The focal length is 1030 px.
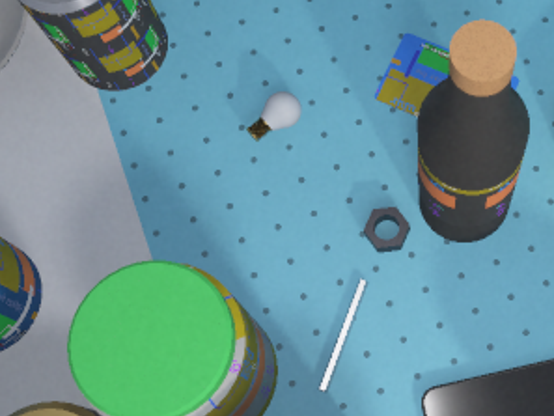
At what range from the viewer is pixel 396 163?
2.236 feet

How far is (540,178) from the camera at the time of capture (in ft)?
2.183

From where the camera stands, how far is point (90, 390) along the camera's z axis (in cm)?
51.7

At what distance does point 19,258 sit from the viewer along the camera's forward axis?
2.173 ft

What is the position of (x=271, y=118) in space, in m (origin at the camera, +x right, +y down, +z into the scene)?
(-0.003, -0.058, 0.681)

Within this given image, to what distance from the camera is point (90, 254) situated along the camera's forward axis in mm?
694

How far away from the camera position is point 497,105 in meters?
0.477

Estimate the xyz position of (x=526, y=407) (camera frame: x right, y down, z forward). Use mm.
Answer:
(151, 122, 619)

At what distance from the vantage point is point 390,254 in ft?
2.182

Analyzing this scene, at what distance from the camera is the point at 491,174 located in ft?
1.730

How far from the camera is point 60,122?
2.371 ft
